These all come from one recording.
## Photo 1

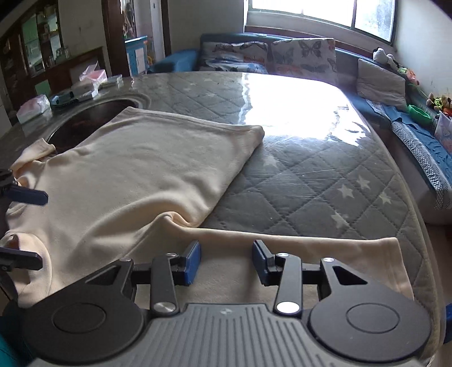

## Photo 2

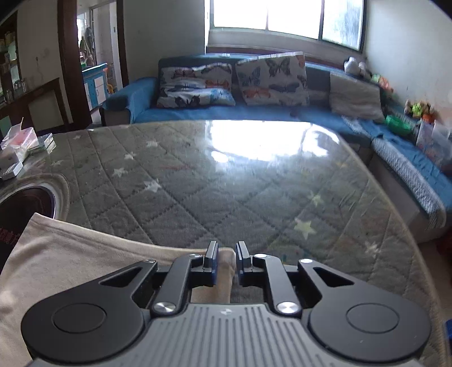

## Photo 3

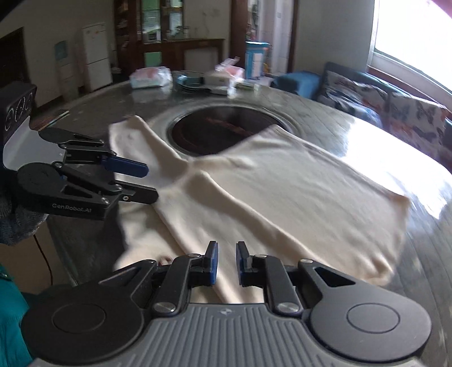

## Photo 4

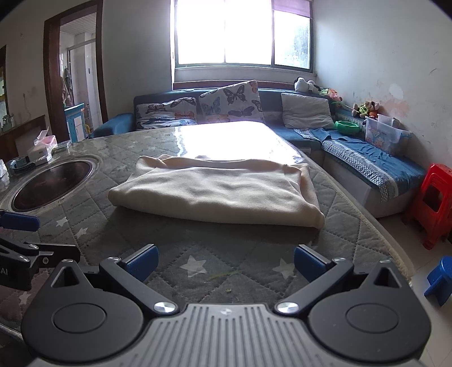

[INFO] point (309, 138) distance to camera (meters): 1.646
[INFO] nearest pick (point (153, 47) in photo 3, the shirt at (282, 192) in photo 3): shirt at (282, 192) in photo 3
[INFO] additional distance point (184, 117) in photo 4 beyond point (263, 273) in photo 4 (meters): 1.673
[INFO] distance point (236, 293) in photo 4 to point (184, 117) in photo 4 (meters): 1.928
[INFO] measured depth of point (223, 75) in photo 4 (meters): 2.430
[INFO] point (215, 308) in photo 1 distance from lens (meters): 0.058
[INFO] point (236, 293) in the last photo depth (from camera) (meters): 0.165
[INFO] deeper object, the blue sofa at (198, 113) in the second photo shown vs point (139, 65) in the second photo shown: point (139, 65) in the second photo shown
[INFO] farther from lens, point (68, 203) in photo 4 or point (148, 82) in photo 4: point (148, 82) in photo 4
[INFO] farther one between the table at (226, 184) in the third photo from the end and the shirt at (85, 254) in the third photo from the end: table
